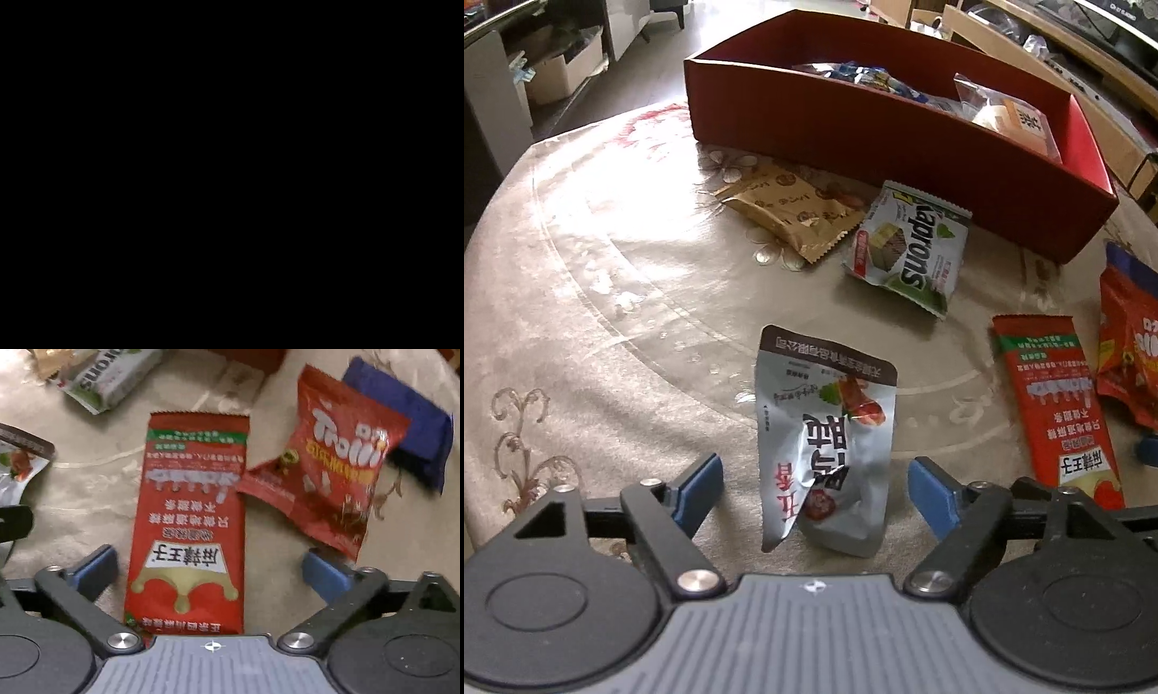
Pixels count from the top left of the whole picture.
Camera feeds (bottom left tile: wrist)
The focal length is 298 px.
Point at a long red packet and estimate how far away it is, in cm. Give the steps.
Location: (189, 518)
Opposite edges: (134, 522), (244, 524)
Apparent span = √((244 - 134)² + (524 - 522)²) = 110 px
True span ≈ 5.6 cm
Depth = focal length × true span / apparent span = 298 × 5.6 / 110 = 15.2 cm
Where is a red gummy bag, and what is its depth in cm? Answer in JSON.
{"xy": [333, 461], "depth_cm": 15.3}
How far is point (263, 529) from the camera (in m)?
0.156
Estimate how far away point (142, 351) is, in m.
0.189
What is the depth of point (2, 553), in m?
0.144
